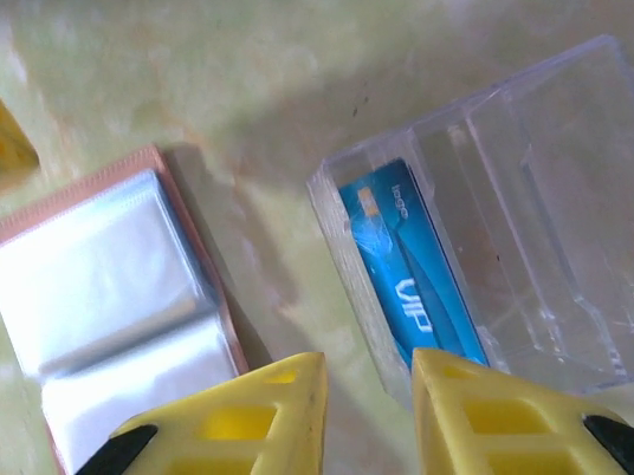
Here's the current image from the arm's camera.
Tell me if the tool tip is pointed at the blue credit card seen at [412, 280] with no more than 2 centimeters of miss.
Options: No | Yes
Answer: No
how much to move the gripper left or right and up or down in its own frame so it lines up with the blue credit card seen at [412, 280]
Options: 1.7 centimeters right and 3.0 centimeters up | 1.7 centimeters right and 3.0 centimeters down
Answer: 1.7 centimeters right and 3.0 centimeters down
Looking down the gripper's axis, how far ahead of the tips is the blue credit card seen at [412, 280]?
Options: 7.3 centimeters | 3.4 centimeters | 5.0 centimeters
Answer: 7.3 centimeters
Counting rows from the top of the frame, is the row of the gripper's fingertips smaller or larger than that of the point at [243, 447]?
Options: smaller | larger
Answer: smaller
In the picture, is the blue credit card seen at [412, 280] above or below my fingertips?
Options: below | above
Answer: above
